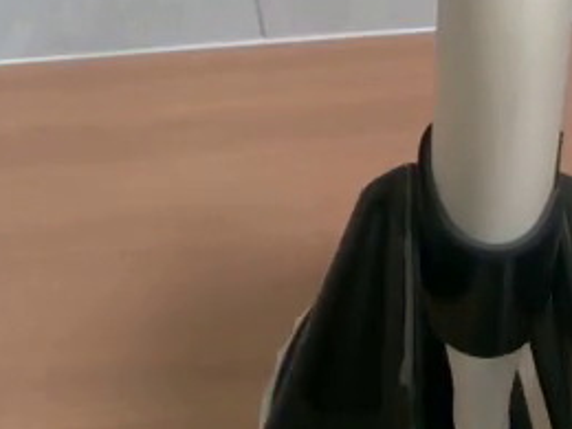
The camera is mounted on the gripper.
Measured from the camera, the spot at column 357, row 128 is 0.56 m away.
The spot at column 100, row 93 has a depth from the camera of 0.63 m.
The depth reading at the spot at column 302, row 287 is 0.46 m.
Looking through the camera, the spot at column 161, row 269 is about 0.48 m away.
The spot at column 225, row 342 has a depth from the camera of 0.43 m.
